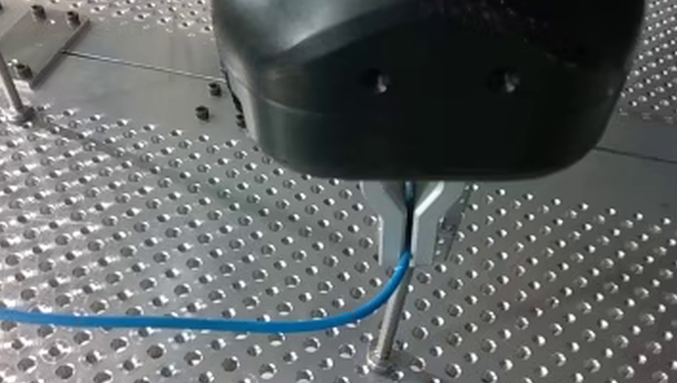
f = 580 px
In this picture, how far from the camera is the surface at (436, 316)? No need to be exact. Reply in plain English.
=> Roughly 0.34 meters.
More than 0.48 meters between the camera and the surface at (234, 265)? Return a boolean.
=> False
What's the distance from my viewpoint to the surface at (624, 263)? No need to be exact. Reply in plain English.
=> The depth is 0.38 meters.
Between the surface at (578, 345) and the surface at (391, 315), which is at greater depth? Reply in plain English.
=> The more distant is the surface at (578, 345).
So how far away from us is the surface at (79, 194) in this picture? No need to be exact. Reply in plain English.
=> 0.39 meters or so.
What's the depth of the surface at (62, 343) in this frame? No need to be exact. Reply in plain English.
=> 0.31 meters from the camera.
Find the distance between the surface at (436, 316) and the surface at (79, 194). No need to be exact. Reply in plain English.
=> Around 0.24 meters.
